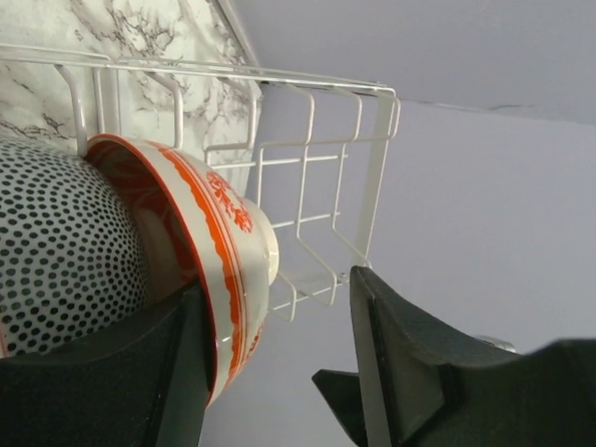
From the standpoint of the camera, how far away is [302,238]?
70.1 cm

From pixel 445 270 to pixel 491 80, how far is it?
303 mm

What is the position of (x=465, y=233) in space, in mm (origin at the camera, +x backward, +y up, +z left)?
(-652, -16, -281)

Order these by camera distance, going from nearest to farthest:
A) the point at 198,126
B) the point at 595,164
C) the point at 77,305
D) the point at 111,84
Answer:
1. the point at 77,305
2. the point at 111,84
3. the point at 198,126
4. the point at 595,164

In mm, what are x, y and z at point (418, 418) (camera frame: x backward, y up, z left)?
(-61, -31, -19)

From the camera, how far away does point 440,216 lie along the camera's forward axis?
662 millimetres

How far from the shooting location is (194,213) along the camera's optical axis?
0.12 m

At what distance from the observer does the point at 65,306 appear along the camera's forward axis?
0.10 meters

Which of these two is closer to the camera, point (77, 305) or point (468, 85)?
point (77, 305)

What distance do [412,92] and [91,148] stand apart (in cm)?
61.3

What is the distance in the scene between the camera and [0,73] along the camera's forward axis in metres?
0.21

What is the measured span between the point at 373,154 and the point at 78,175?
0.725 feet

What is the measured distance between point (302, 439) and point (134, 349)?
683 millimetres

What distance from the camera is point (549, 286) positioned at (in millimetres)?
618

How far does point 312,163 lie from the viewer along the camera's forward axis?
71.1 centimetres

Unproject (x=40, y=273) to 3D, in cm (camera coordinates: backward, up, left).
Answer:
(-10.0, -1.3, 6.5)

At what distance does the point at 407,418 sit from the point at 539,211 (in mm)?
683

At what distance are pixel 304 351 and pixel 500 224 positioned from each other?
39.5 cm

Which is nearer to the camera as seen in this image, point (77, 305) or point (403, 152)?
point (77, 305)

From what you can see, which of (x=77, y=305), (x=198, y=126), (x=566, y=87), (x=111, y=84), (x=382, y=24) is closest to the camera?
(x=77, y=305)

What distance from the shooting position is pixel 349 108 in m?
0.71

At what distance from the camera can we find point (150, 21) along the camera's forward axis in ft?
1.08

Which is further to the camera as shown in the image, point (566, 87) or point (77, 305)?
point (566, 87)
